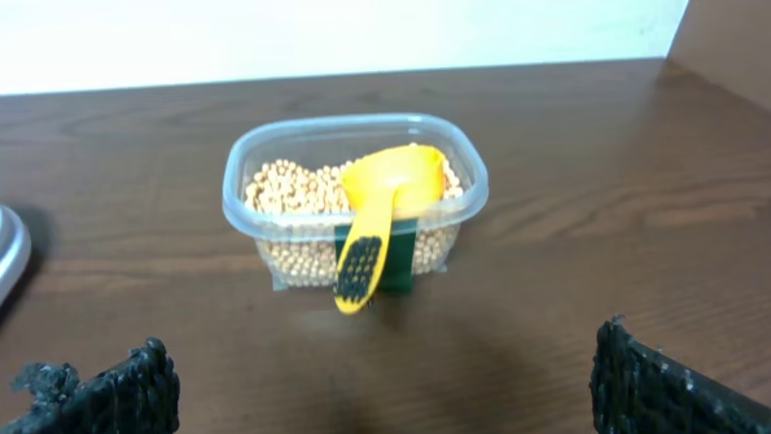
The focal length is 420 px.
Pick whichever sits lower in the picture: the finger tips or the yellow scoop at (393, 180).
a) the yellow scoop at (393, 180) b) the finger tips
b
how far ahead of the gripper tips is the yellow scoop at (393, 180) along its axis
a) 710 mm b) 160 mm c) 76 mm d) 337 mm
b
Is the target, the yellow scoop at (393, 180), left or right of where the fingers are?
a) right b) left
a
